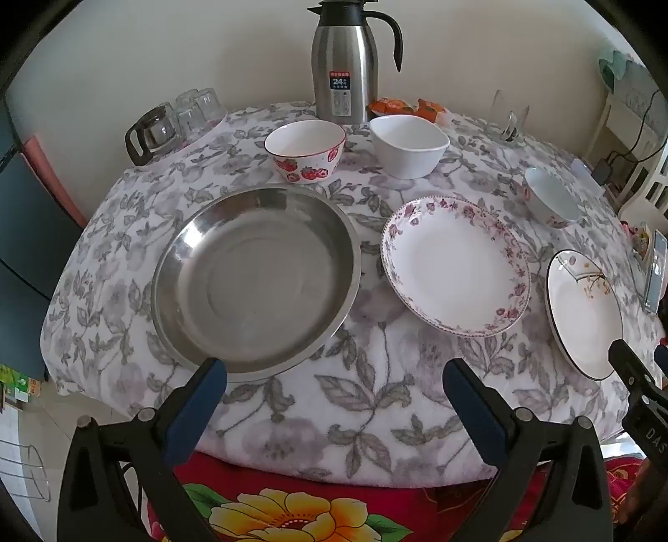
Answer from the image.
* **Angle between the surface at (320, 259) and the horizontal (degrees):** 1°
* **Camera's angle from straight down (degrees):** 31°
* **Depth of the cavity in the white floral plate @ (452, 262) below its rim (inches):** 1 inch
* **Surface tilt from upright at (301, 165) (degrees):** 11°
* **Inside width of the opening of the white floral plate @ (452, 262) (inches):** 7 inches
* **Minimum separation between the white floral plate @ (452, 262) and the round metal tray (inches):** 1 inch
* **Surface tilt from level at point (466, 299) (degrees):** 1°
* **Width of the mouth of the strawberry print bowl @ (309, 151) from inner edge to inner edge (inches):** 4 inches
